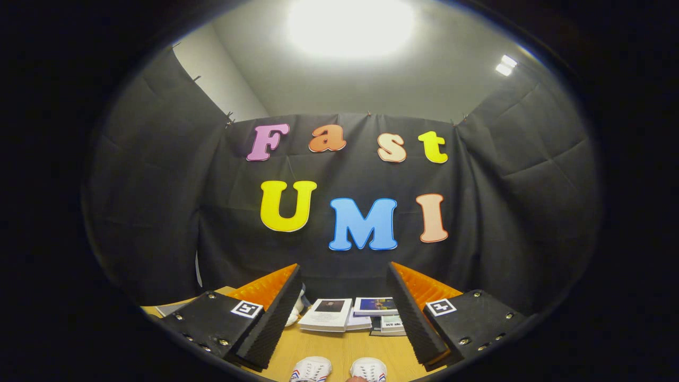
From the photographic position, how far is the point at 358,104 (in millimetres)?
2086

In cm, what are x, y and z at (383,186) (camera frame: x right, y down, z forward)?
(22.9, -7.7, 100.5)

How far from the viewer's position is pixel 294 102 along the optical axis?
6.728ft

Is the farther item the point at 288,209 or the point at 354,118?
the point at 354,118

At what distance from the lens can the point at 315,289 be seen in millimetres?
807

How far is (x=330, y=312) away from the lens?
518mm

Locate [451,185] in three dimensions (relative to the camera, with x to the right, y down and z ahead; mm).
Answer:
(708, -95, 1005)

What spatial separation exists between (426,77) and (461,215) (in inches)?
76.73

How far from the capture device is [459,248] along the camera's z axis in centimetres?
84.7

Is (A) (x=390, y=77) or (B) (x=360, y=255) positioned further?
(A) (x=390, y=77)

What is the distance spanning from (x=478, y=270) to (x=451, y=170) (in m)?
0.795

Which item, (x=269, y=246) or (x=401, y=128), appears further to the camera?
(x=401, y=128)

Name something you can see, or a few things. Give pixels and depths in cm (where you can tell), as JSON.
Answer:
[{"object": "black cloth wall", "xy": [345, 265], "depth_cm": 86.3}, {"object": "wooden table", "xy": [339, 350]}]

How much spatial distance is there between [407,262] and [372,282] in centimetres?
23.4

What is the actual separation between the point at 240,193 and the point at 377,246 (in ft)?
2.956

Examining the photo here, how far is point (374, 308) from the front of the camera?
53.9cm

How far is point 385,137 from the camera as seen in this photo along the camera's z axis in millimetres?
1110

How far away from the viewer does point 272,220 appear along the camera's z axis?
0.919 metres
